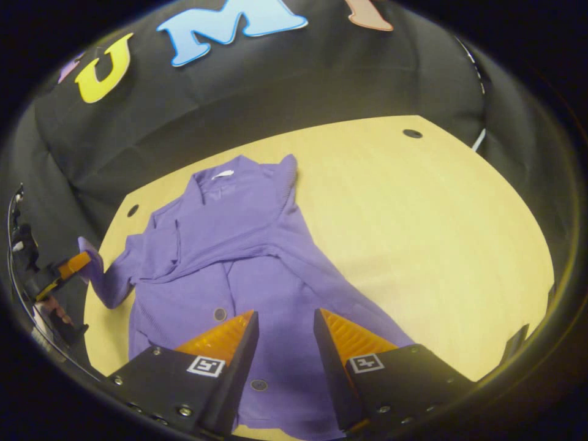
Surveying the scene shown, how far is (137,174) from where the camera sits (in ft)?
1.793

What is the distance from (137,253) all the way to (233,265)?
28.1 centimetres

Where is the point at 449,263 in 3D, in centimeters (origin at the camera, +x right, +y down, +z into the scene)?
(21.1, 6.3, 19.9)

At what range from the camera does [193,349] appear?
75mm

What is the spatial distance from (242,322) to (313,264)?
124 mm

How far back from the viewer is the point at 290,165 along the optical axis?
0.338m

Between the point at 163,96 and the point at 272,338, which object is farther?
the point at 163,96

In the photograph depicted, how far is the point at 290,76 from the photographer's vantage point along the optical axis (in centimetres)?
37.3

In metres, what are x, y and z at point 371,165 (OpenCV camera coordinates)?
(0.156, -0.125, 0.360)

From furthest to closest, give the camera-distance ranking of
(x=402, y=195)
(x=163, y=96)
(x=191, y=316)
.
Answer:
(x=163, y=96) > (x=402, y=195) > (x=191, y=316)

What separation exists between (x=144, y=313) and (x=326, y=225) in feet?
1.146

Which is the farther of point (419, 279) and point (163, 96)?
point (163, 96)

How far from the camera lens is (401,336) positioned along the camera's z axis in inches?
5.96

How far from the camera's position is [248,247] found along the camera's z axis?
261 millimetres

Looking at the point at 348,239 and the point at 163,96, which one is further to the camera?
the point at 163,96

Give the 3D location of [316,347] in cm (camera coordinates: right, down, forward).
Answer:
(2.7, 15.4, 16.9)

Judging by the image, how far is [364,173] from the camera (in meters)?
0.349

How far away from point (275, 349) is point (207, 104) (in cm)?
60.4

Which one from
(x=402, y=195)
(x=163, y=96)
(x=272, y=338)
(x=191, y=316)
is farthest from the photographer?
(x=163, y=96)

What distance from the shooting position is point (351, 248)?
25.4cm

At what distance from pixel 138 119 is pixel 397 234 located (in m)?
0.731

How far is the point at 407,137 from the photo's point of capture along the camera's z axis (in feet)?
1.338

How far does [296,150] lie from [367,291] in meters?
0.389
